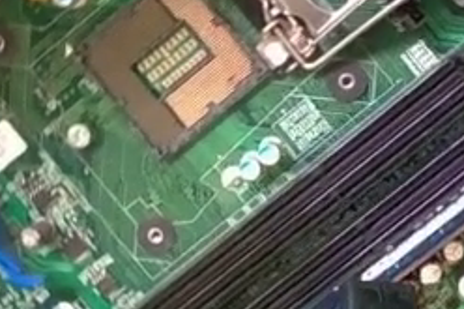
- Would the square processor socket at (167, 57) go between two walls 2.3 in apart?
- yes
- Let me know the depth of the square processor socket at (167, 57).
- 22.1 cm
